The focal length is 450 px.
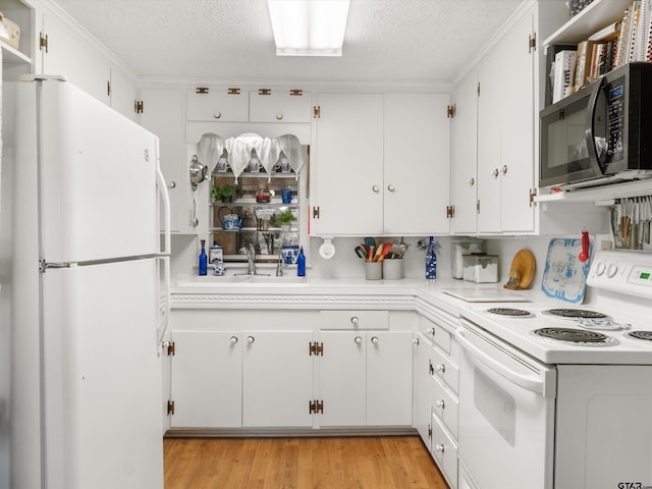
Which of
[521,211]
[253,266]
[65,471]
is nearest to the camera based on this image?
[65,471]

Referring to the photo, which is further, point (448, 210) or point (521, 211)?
point (448, 210)

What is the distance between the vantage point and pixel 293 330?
2738mm

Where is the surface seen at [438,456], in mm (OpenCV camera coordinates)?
(581, 1096, 2316)

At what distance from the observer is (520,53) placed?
6.76 ft

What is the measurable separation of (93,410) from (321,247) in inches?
77.2

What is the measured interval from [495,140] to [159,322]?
73.5 inches

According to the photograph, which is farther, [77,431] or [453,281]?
[453,281]

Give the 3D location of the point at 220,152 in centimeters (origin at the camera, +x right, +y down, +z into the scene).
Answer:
(-73, -64, 312)

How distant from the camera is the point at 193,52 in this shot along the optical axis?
2.59 metres

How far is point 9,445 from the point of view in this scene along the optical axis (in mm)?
1262

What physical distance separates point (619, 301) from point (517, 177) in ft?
2.23

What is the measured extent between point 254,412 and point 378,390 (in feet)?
2.51

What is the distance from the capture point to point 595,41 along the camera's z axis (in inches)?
65.9

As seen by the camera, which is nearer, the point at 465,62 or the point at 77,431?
the point at 77,431

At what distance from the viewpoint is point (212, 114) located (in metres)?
2.99

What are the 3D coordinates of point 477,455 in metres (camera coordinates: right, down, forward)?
(0.59, 0.82, 1.74)

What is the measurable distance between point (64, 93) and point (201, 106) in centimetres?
182

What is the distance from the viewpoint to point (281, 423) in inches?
107

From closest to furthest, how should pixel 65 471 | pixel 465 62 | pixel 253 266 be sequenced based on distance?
pixel 65 471, pixel 465 62, pixel 253 266

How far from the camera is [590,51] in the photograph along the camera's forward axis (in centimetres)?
166

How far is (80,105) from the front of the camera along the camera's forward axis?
4.27 ft

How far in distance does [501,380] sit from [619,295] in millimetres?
721
